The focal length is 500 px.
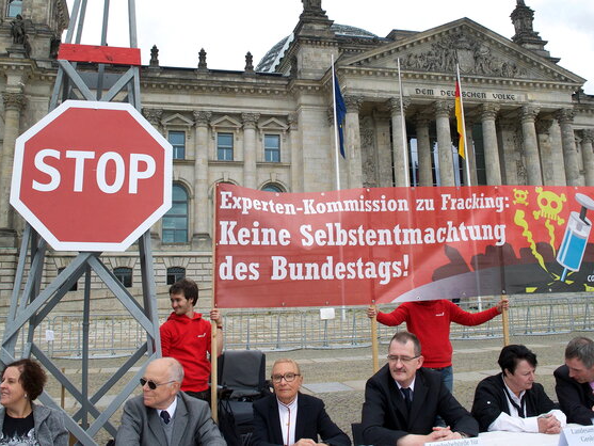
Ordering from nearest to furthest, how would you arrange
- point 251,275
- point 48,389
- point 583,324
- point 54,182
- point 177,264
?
1. point 54,182
2. point 251,275
3. point 48,389
4. point 583,324
5. point 177,264

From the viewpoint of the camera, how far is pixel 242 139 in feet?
119

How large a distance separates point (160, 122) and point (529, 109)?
88.7 ft

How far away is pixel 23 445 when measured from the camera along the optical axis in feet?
11.5

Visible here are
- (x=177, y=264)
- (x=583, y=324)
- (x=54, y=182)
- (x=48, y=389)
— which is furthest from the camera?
(x=177, y=264)

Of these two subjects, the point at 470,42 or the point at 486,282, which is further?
the point at 470,42

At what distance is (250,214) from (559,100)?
39808 millimetres

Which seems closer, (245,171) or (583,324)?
(583,324)

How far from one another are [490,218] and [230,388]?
3844 millimetres

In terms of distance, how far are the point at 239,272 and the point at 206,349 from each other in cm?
90

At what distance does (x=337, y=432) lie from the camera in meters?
4.41

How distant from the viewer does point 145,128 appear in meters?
3.87

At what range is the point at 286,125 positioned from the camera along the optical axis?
36.6 metres

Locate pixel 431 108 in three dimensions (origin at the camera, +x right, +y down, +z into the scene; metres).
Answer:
(9.90, -8.45, 36.96)

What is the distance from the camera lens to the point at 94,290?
28.0 m

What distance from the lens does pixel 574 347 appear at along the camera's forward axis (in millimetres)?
4919

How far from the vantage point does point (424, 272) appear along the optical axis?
6208 millimetres

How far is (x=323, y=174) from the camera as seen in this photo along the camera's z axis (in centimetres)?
3560

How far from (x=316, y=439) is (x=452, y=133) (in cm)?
3868

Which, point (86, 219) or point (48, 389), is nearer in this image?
point (86, 219)

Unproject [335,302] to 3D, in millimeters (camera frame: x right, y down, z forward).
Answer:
(446, 924, 5813)

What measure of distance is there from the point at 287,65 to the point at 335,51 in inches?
228

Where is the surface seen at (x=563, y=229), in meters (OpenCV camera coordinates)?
(3.49, 0.09, 6.59)
